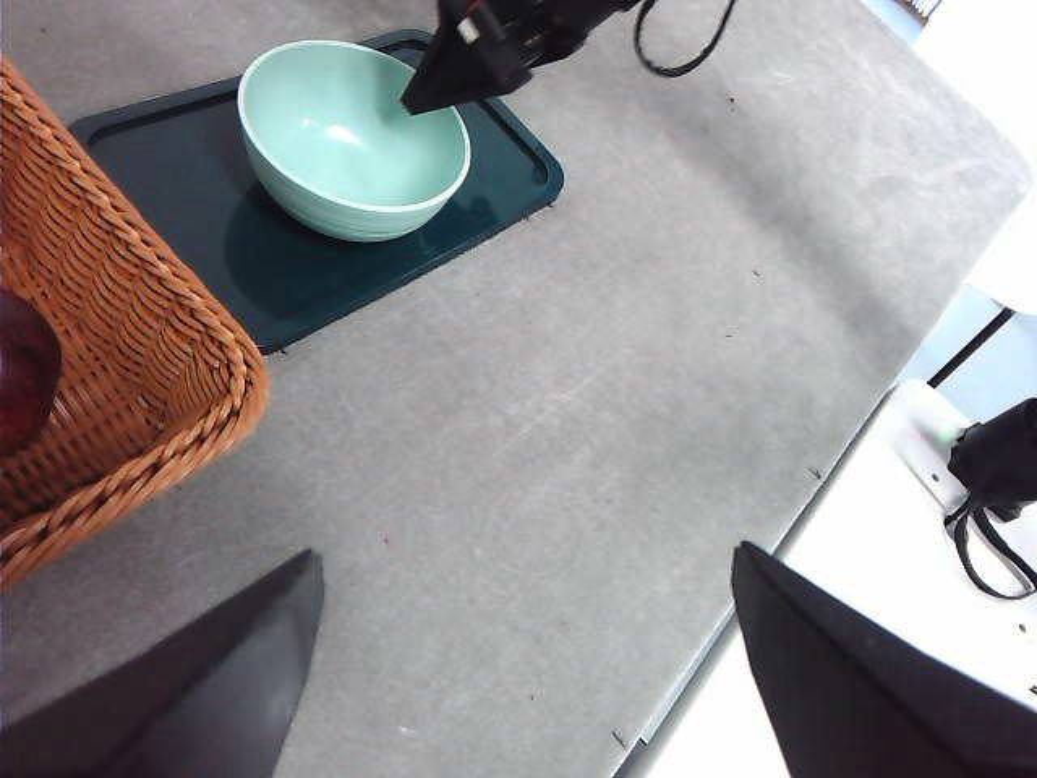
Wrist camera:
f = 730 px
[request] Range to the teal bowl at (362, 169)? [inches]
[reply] 17.6 in
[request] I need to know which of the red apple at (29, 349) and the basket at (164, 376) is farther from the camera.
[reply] the basket
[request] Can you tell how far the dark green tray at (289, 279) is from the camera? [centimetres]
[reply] 39.4 cm
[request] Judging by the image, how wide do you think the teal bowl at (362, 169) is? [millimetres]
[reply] 120 mm
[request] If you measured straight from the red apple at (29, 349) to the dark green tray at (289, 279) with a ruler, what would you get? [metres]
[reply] 0.146 m
